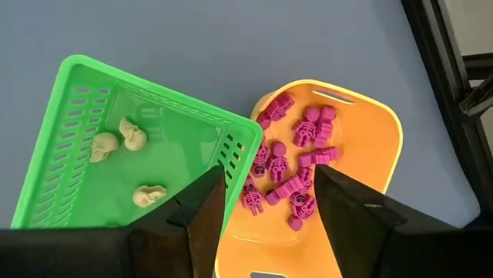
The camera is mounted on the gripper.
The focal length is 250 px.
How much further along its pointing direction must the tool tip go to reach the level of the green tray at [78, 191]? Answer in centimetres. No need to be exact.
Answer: About 6 cm.
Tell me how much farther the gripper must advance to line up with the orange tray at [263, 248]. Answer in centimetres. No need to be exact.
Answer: 8 cm or so.
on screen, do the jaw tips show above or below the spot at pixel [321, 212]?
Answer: The jaw tips appear above the spot at pixel [321, 212] in the frame.
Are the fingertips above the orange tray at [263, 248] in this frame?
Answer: Yes.
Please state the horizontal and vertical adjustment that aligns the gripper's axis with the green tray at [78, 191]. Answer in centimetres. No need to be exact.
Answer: You'd move 13 cm left and 4 cm down.
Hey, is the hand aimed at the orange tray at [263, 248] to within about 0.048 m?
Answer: No
